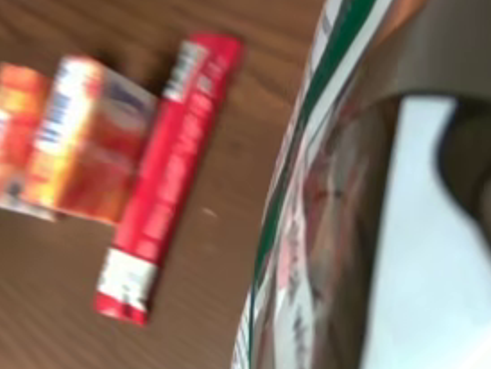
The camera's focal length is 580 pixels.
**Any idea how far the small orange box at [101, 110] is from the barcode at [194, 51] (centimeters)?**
~6.1 centimeters.

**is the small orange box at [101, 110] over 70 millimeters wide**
No.

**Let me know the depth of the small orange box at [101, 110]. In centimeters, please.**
~27.9 centimeters.

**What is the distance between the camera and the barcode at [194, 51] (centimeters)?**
~30.4 centimeters.

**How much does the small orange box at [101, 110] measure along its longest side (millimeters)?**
~73 millimeters.

